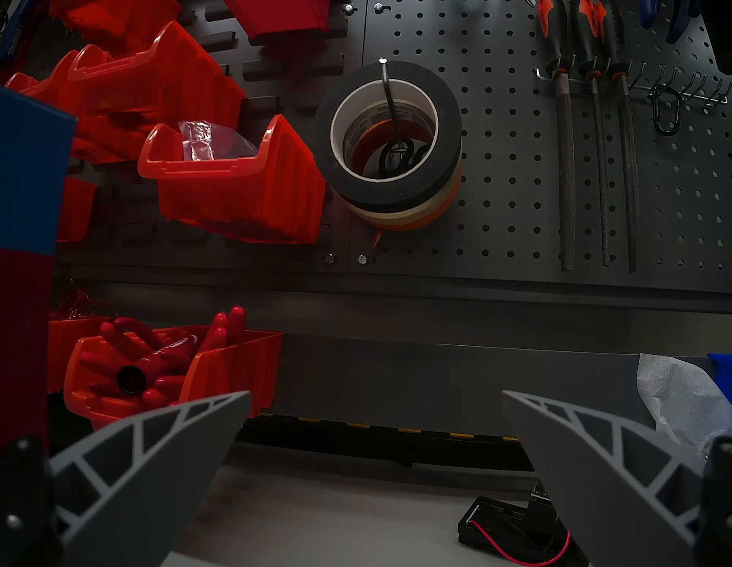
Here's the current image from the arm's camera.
Q: The surface at (x=625, y=245) is how far from the camera? Use cm. Reply in plain English.
A: Roughly 34.2 cm from the viewpoint.
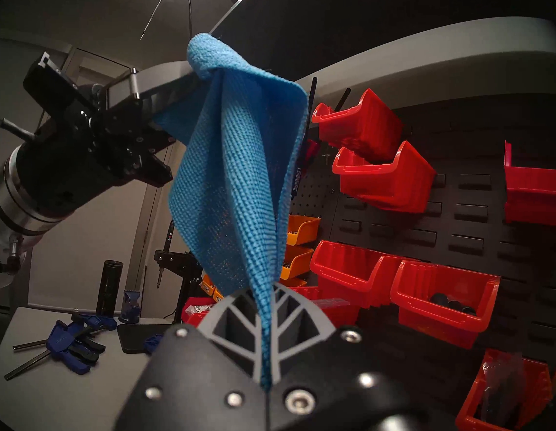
Q: The towel seen at (x=234, y=183) is how far from the camera? Use cm. Reply in plain English.
A: Roughly 10.9 cm from the viewpoint.
